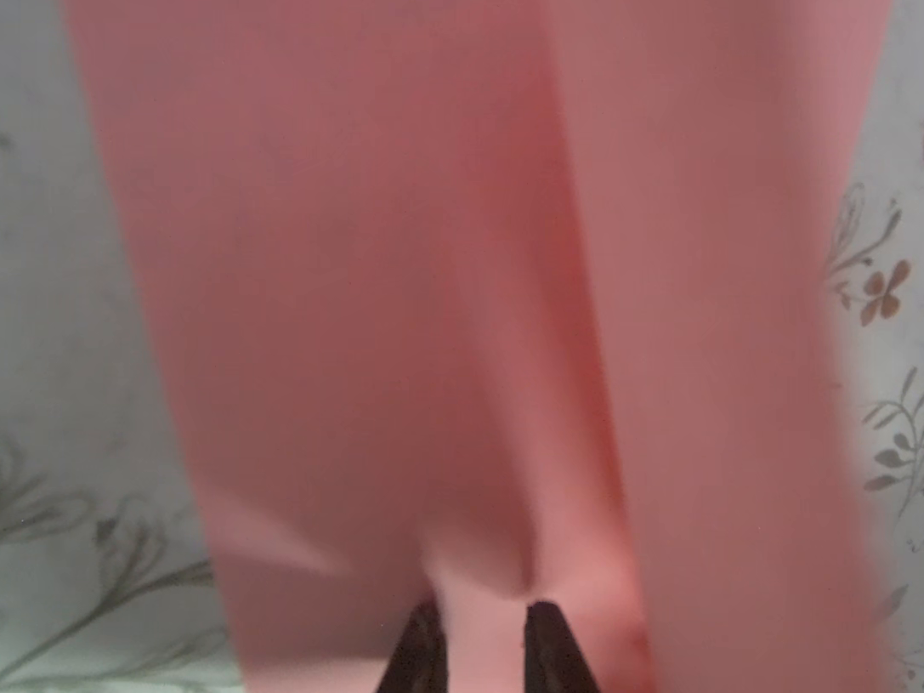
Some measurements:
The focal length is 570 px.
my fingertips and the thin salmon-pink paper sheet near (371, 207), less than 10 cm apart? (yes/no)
Yes

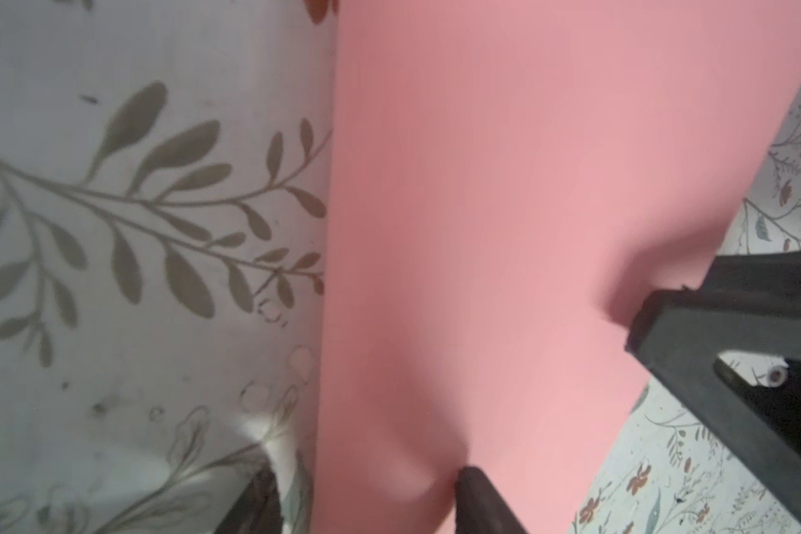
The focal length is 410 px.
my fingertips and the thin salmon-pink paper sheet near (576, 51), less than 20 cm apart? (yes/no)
Yes

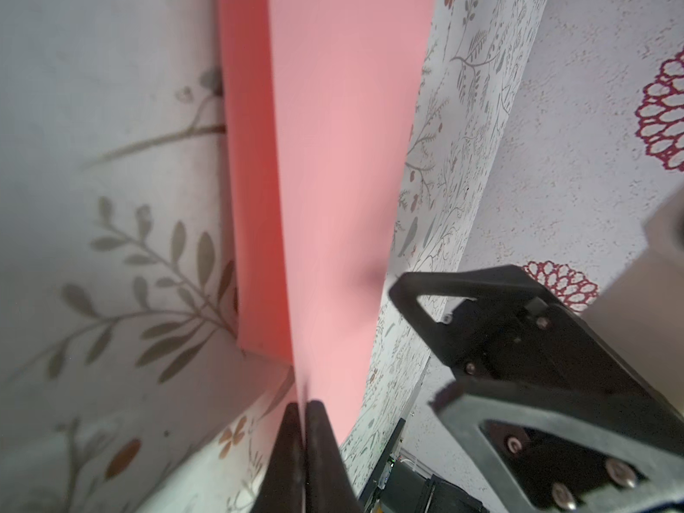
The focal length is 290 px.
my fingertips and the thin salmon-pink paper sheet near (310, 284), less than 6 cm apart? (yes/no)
Yes

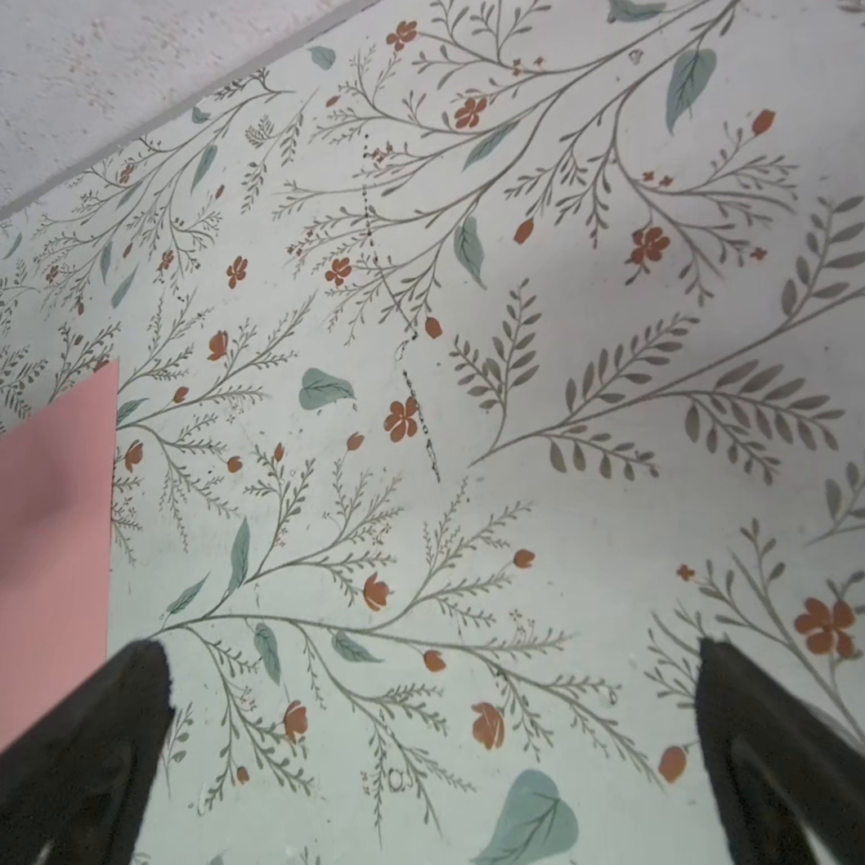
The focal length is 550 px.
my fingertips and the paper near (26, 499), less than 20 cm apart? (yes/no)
No

